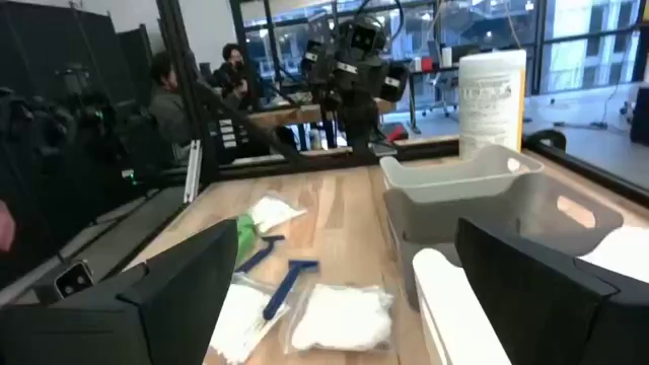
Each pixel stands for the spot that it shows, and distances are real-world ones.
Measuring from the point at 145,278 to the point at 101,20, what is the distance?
155.01 inches

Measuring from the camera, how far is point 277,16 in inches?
140.77

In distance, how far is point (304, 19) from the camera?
3.556 meters

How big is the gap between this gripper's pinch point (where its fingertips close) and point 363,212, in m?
0.439

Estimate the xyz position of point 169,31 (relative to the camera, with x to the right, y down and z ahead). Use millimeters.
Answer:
(-327, -318, 703)

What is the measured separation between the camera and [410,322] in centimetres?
31.2

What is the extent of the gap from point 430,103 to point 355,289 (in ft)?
14.685

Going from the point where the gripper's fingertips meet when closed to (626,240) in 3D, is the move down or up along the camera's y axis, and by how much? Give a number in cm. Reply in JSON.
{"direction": "down", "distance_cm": 3.0}

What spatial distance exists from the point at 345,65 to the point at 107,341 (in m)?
0.564

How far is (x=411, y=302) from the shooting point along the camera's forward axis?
1.083 ft

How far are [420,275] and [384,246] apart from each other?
0.182 m

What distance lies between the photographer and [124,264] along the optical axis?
48.6cm

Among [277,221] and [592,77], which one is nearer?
[277,221]

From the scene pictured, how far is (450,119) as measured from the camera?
4442 millimetres

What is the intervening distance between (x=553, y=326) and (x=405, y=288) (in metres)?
0.297

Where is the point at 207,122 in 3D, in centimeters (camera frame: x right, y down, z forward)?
(-26.6, -13.5, 76.3)

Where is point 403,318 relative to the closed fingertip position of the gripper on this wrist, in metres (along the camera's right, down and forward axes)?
(0.067, 0.114, 0.208)

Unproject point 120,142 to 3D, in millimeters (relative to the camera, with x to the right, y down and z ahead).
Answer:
(-497, -94, 808)

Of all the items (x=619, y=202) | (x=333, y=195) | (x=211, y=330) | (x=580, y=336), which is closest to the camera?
(x=580, y=336)

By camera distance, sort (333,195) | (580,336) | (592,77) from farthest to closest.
(592,77) → (333,195) → (580,336)

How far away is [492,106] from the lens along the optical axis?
0.569 metres

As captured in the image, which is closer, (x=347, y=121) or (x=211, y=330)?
(x=211, y=330)

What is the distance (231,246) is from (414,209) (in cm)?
34.8

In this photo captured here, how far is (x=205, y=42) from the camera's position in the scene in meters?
3.372

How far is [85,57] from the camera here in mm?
2843

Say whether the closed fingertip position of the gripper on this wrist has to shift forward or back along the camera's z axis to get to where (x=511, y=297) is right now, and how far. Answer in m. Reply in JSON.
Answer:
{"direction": "back", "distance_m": 0.023}

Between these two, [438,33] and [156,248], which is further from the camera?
[438,33]
